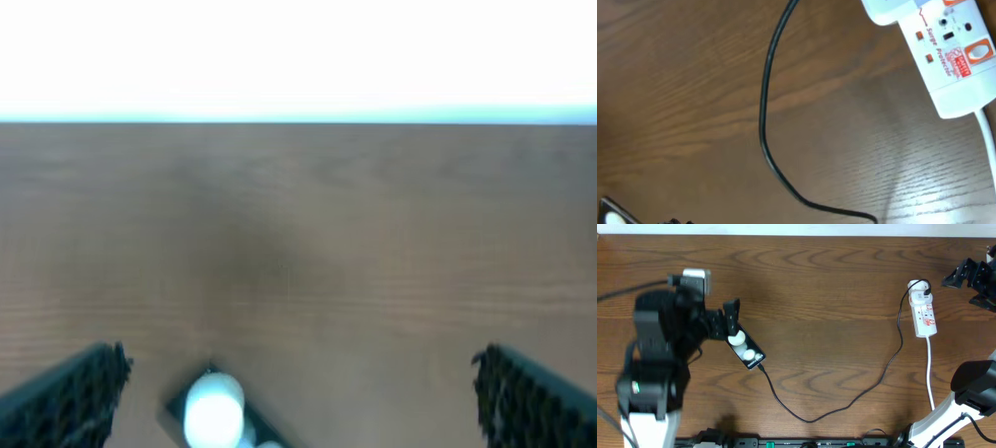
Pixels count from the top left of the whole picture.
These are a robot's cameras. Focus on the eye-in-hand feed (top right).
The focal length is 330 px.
Looking at this photo, what's the depth of point (x=826, y=206)?
Answer: about 40.7 cm
Point (x=805, y=214) and the socket at pixel (x=953, y=42): which of them is farther from the lens?
Answer: point (x=805, y=214)
Tell me how far into the scene point (x=955, y=150) sits, measured from the camera.
Answer: about 31.5 cm
Could you check which is nearer to the camera, point (x=949, y=145) or point (x=697, y=48)?
Answer: point (x=949, y=145)
quick q: point (x=635, y=81) under 40 cm from the cam? Answer yes or no.
Answer: no
What distance is point (x=722, y=17) from the camera at?
Answer: about 41.5 cm
Straight-line distance, the socket at pixel (x=953, y=42) to point (x=949, y=145)?
Answer: about 10.7 cm
